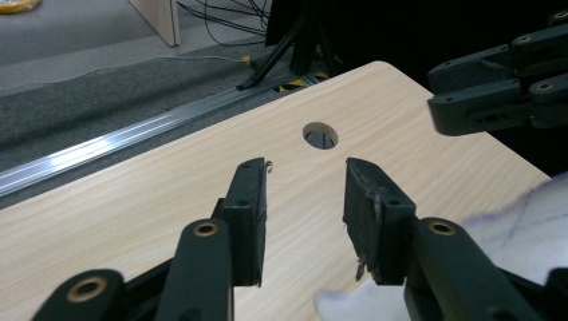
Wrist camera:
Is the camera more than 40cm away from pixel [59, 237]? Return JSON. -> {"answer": false}
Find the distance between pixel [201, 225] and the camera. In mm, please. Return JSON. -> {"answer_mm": 71}
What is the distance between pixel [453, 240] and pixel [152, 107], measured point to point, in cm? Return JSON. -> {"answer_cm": 132.9}
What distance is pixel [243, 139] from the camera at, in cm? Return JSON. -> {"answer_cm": 36.0}
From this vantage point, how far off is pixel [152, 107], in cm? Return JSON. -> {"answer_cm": 122.5}
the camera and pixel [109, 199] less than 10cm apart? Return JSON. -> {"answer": false}
